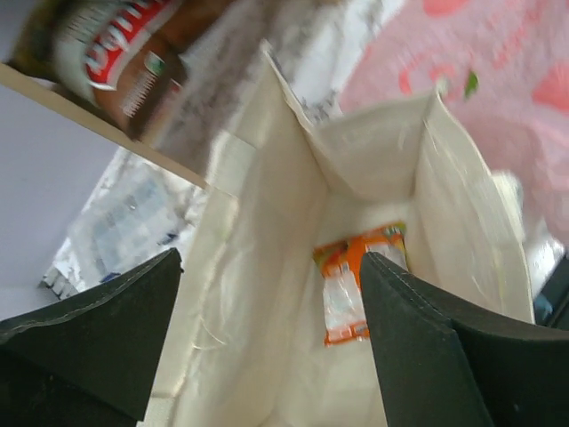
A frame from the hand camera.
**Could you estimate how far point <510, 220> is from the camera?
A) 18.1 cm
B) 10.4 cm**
A)

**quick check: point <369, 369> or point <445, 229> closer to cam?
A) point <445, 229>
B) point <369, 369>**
A)

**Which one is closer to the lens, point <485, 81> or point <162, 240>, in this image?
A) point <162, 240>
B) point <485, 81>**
B)

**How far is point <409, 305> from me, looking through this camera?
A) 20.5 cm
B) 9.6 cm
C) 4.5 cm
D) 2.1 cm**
B)

